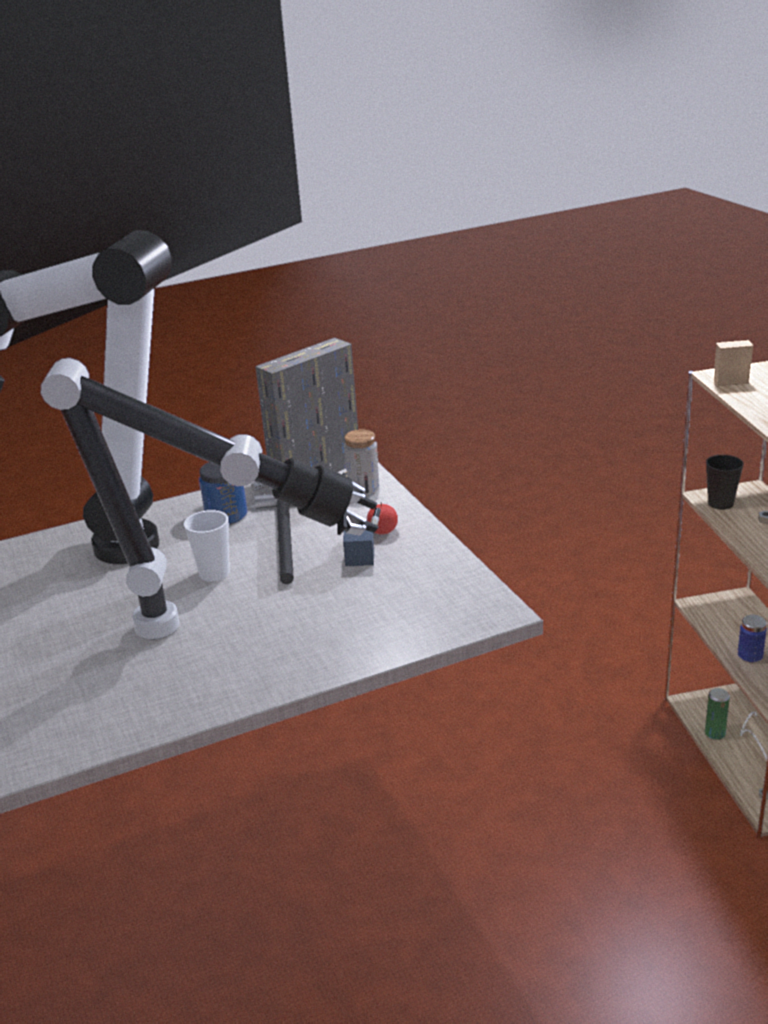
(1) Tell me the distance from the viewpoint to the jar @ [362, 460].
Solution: About 2.24 m.
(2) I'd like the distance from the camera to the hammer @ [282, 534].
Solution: It's 2.12 m away.
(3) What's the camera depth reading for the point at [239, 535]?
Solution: I'd say 2.18 m.
